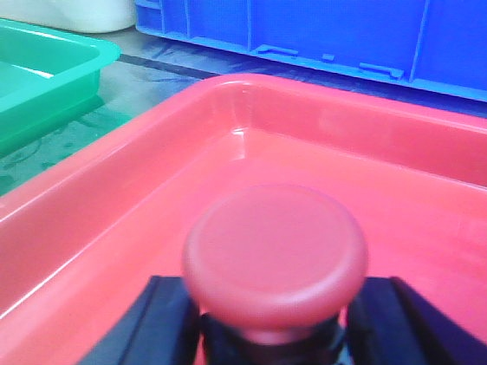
The distance separating the red button at (275,259) from the fingertips is 0.039 metres.
